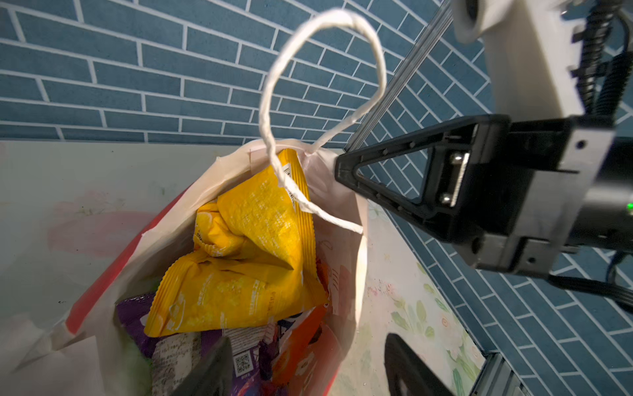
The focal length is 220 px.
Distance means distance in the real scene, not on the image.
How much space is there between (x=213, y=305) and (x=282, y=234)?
0.07 m

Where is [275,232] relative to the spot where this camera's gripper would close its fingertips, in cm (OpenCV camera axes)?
(-2.0, -4.1, 4.9)

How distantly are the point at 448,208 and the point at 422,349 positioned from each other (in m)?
0.49

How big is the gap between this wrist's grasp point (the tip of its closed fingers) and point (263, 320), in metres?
0.07

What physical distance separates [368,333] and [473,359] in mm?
320

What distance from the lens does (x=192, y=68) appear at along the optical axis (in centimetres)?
39.9

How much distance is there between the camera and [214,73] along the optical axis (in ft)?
1.39

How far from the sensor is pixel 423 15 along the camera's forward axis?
0.56m

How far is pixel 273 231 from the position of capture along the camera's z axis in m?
0.14

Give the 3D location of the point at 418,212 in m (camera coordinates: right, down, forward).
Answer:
(0.066, -0.002, 0.132)

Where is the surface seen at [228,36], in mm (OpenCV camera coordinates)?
(-139, -295, 389)

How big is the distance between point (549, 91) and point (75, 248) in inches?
19.17

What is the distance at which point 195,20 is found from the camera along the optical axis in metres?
0.35

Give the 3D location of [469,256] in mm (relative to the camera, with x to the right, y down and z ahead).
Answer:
(80, 19, 110)

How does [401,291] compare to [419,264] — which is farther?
[419,264]

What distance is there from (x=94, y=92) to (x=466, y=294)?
933 mm

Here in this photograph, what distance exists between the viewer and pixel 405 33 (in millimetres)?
570

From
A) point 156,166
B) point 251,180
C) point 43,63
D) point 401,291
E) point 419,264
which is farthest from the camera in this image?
point 419,264

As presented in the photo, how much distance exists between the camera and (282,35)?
42.9 cm

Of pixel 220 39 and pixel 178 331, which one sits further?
pixel 220 39

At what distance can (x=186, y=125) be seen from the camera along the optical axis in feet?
1.56

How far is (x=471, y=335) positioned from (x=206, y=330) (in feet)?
2.52

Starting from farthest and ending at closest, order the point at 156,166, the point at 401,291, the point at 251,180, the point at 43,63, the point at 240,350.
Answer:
1. the point at 401,291
2. the point at 156,166
3. the point at 43,63
4. the point at 240,350
5. the point at 251,180

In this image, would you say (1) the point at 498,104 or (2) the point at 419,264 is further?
(2) the point at 419,264

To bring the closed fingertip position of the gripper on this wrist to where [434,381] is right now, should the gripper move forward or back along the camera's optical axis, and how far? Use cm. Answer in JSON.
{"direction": "back", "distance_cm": 2.8}

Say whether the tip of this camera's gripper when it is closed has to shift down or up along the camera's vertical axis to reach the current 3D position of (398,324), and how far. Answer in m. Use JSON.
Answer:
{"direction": "down", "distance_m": 0.174}

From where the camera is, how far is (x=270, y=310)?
0.16 meters
